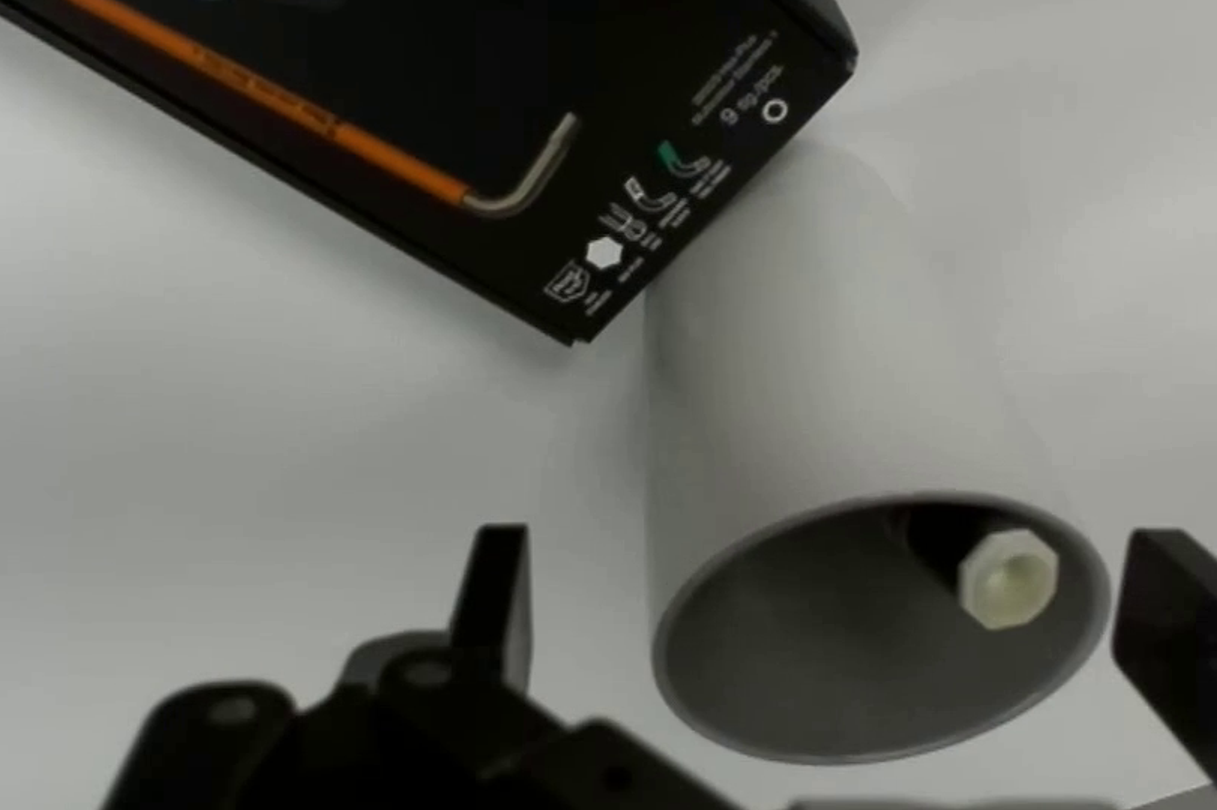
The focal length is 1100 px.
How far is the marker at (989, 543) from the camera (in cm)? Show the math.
Real span ≈ 1.5 cm
Opposite edges: (945, 588), (1014, 519)
Apparent span = √((1014 - 945)² + (588 - 519)²) = 98 px
Distance from the camera = focal length × real span / apparent span = 1100 × 1.5 / 98 = 16.8 cm
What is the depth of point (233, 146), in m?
0.228
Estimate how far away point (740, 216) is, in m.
0.249
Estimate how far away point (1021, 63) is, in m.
0.263
